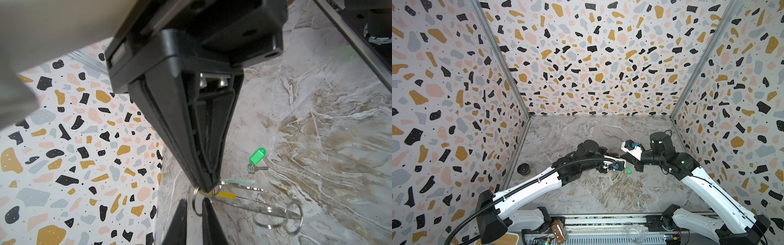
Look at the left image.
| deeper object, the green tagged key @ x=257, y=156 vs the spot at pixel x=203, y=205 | the green tagged key @ x=257, y=156 |
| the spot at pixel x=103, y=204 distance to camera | 0.517 metres |
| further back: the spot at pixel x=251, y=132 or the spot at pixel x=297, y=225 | the spot at pixel x=251, y=132 |
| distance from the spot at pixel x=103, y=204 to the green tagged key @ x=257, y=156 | 0.566 metres |
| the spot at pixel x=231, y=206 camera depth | 0.364 metres |
